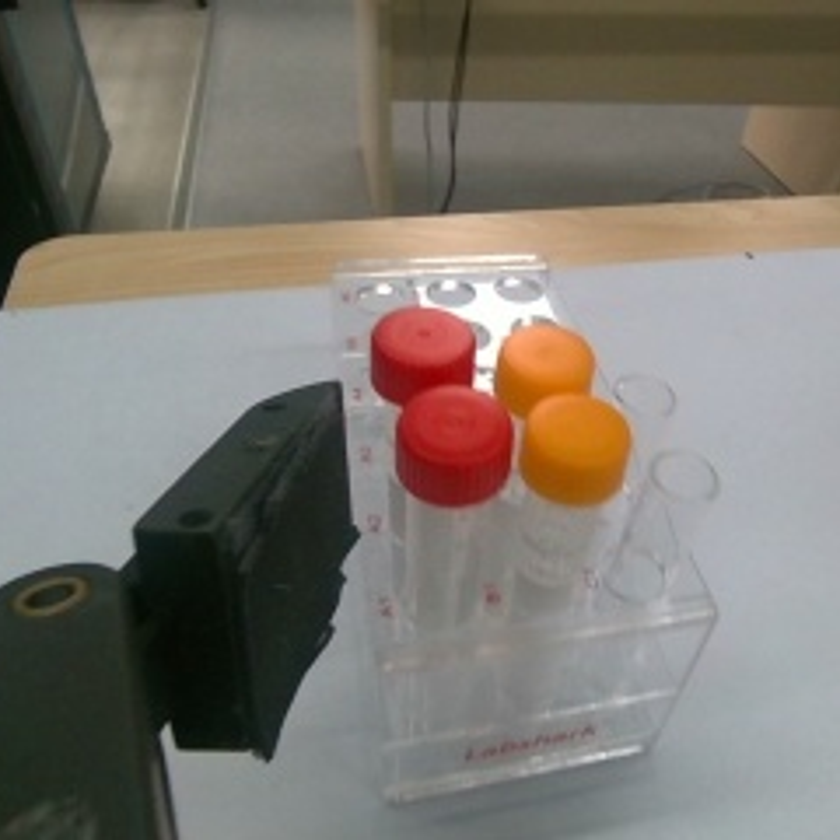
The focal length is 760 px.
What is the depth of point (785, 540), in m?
0.288
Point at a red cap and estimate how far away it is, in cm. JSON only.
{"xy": [456, 428], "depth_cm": 13.3}
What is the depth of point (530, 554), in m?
0.161
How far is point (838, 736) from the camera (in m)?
0.232
